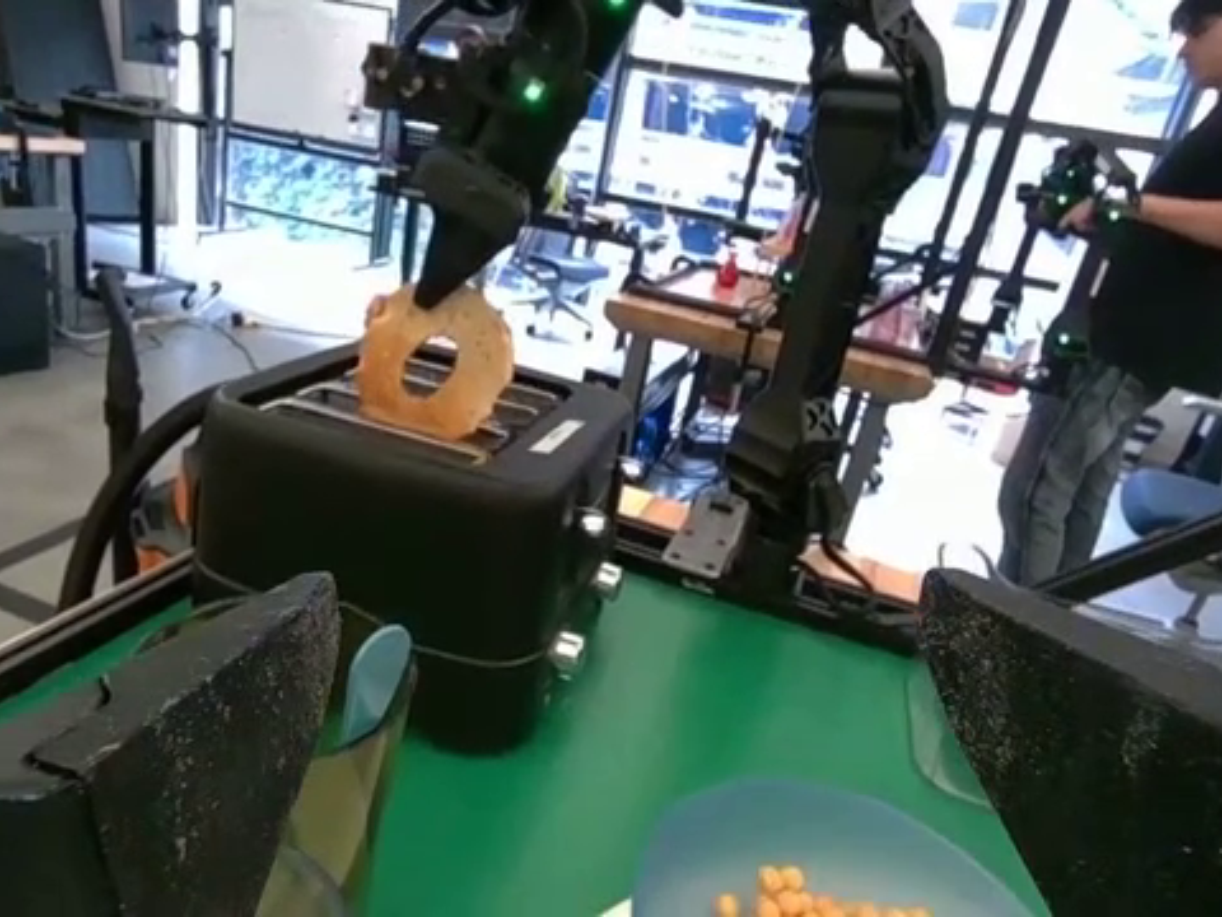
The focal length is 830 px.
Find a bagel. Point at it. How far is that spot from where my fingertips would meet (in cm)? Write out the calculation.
Where the fingertips would meet: pixel (631, 610), depth ≈ 11.0 cm
Bagel: pixel (449, 411), depth ≈ 49.7 cm
Forward = object depth - fingertip depth = 49.7 - 11.0 = 38.7 cm
Right of the fingertips ≈ -7.4 cm
Down from the fingertips ≈ -5.2 cm
Straight-line distance = √(forward² + right² + down²) = √(38.7² + (-7.4)² + (-5.2)²) = 39.7 cm
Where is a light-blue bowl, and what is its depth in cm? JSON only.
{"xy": [866, 854], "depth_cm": 38.7}
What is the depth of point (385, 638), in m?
0.222
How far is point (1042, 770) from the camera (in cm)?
8.3
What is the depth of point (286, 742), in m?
0.090
